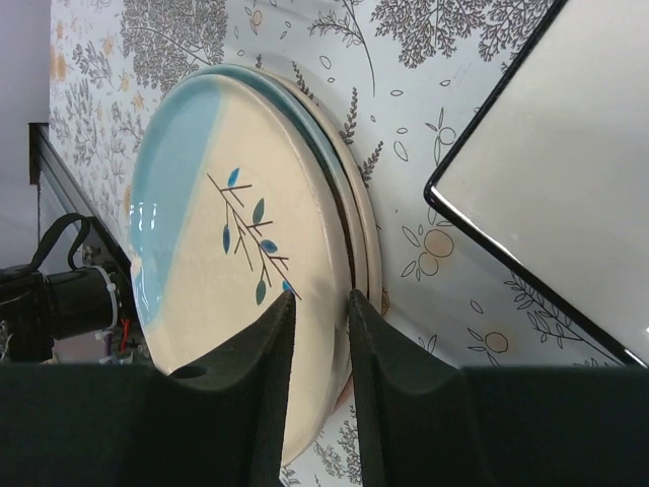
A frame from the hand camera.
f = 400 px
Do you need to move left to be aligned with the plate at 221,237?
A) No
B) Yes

B) Yes

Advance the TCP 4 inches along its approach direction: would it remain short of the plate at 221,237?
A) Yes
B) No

B) No

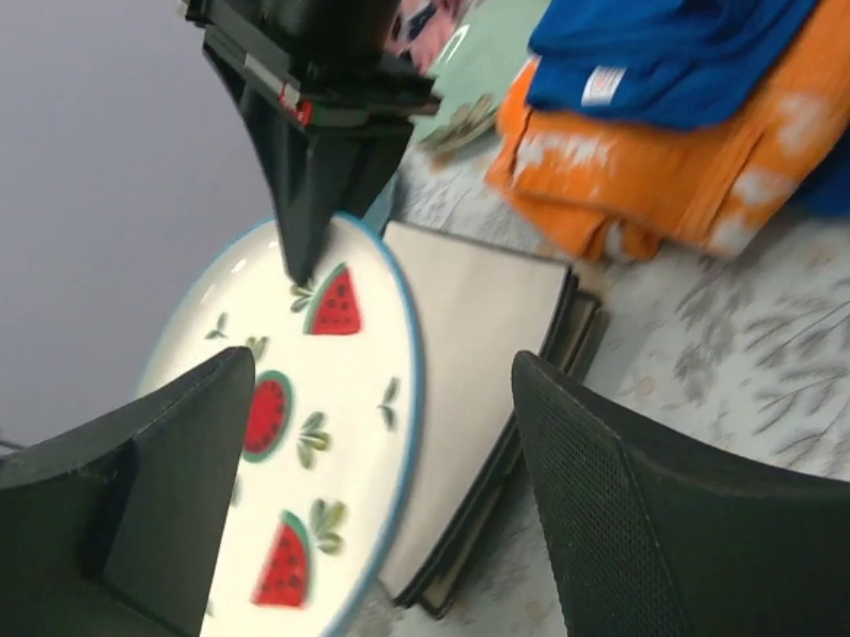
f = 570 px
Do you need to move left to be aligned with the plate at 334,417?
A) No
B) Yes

B) Yes

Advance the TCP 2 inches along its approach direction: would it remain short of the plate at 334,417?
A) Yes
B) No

B) No

